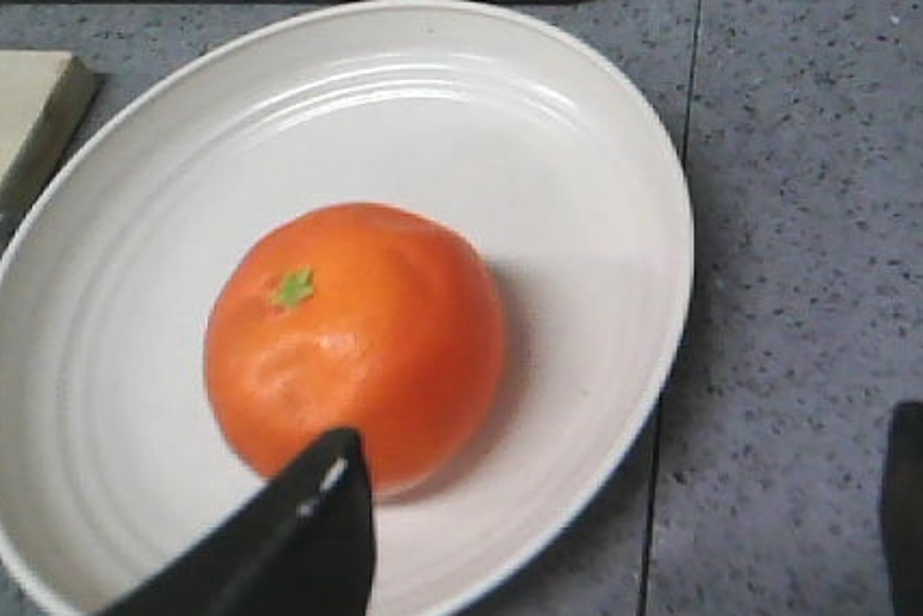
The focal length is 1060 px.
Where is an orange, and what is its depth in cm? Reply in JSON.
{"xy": [357, 320], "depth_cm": 23.9}
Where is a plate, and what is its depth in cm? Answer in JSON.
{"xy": [467, 115], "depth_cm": 34.0}
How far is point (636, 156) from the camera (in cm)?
30.1
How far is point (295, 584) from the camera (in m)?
0.09
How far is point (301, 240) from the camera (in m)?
0.26
